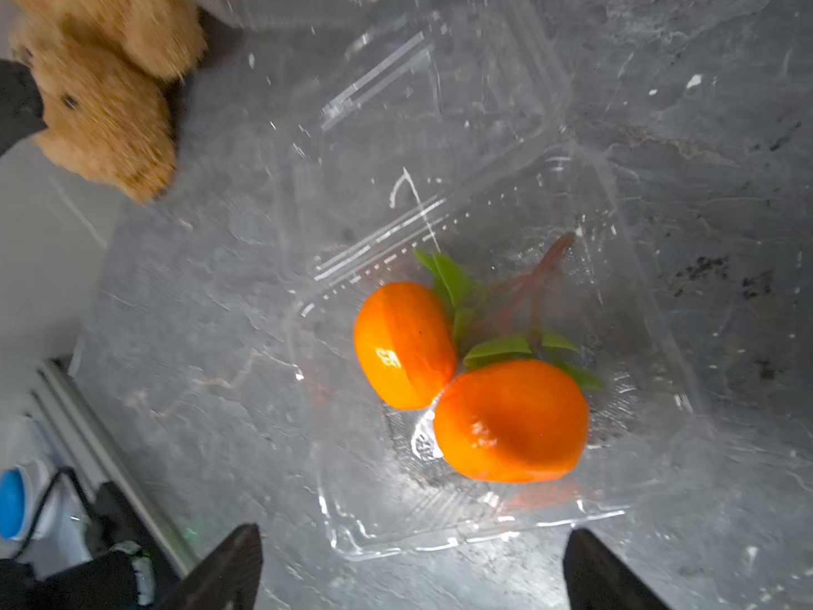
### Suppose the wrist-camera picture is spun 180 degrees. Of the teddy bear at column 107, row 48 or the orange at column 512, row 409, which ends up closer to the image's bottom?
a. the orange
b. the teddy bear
b

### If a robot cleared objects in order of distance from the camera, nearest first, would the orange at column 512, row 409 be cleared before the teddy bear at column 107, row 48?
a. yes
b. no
a

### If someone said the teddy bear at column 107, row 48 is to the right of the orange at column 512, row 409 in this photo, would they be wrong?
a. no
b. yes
b

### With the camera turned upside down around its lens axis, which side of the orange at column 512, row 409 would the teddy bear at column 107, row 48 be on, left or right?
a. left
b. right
b

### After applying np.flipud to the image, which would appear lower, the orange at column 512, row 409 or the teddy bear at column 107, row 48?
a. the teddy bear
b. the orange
a

